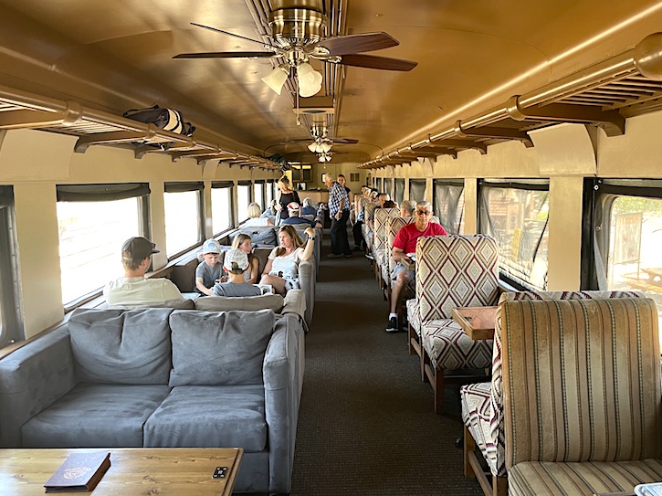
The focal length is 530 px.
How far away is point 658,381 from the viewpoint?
7.80 ft

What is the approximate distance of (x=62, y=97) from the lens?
11.3 feet

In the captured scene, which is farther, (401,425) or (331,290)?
(331,290)

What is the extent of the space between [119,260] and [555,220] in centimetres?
417

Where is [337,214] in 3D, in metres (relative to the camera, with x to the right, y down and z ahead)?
(0.14, -0.72, 11.34)

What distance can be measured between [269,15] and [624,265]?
2.50m

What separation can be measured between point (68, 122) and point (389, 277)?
15.6 feet

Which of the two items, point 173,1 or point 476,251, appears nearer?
point 173,1

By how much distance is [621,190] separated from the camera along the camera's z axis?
3.03m

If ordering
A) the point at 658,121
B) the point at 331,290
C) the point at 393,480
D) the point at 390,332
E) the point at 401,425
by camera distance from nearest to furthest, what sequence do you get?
the point at 658,121, the point at 393,480, the point at 401,425, the point at 390,332, the point at 331,290

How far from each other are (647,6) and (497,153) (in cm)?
302

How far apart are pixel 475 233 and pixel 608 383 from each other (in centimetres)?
410

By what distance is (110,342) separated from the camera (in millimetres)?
3448

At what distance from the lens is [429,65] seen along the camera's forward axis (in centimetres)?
450

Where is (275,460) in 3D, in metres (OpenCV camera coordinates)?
(-0.30, 1.14, 2.88)

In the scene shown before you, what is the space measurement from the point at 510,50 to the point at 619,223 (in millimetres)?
1398

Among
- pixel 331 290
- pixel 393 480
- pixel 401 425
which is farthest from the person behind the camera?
pixel 331 290

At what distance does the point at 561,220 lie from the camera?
3.73 metres

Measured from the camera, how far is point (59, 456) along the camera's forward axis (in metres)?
2.50

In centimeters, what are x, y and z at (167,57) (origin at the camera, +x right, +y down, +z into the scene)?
(-123, -144, 404)

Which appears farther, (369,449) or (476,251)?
(476,251)

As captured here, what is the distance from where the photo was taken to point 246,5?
280 cm

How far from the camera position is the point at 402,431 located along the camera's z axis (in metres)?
3.73
